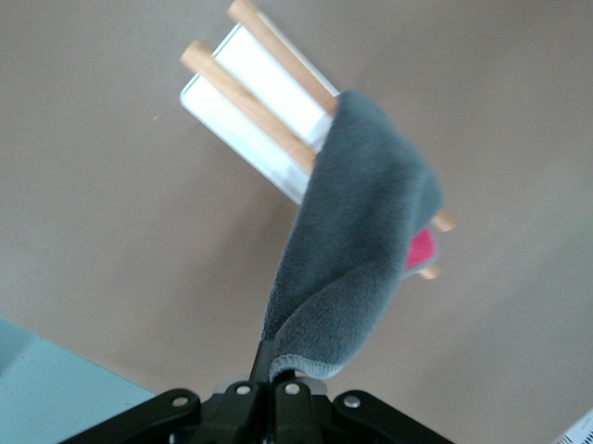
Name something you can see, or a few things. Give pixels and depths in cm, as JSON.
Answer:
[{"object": "soft grey-and-pink towel", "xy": [357, 240], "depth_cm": 18.1}]

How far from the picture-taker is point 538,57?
376 mm

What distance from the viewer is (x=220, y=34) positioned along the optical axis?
0.315 meters

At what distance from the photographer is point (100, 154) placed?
1.081 ft

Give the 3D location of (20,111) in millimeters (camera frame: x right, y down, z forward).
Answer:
(-240, -99, 307)

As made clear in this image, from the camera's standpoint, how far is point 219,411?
105 millimetres

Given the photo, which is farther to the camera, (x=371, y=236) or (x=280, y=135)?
(x=280, y=135)

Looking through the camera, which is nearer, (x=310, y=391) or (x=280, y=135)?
(x=310, y=391)

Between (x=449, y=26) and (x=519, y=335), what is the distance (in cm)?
41.9

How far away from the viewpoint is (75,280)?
362 mm

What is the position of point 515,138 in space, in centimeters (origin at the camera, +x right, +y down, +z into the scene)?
(24.4, -9.9, 40.2)

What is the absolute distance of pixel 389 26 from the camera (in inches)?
13.32

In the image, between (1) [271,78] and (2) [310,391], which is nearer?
(2) [310,391]

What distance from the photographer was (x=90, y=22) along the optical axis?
0.969 ft

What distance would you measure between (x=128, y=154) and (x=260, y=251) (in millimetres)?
161

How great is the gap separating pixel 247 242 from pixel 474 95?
0.287 metres

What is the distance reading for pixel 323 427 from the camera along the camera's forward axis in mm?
106

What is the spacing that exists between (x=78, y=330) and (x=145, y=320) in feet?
0.225
